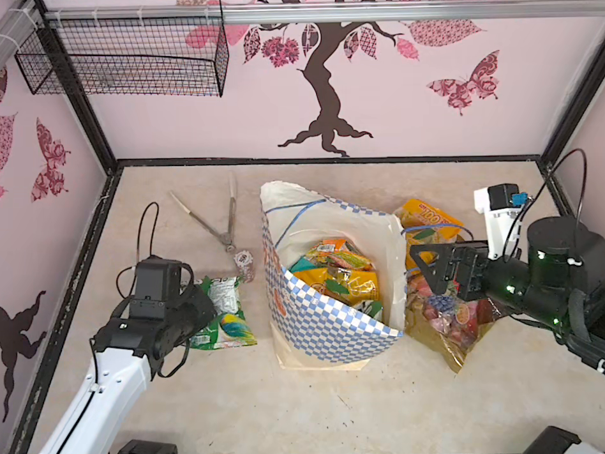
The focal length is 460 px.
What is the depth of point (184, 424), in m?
0.84
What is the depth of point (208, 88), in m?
0.89
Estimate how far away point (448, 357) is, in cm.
84.6
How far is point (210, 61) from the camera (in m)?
0.83
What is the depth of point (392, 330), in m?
0.70
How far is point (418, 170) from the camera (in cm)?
122.8
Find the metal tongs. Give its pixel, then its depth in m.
(229, 244), 1.057 m
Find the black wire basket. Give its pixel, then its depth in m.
(112, 58), 1.241 m
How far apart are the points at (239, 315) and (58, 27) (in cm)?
69.0
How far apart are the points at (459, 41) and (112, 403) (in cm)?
94.9
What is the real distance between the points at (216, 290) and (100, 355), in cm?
32.0
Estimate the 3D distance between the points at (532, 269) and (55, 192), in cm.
97.8
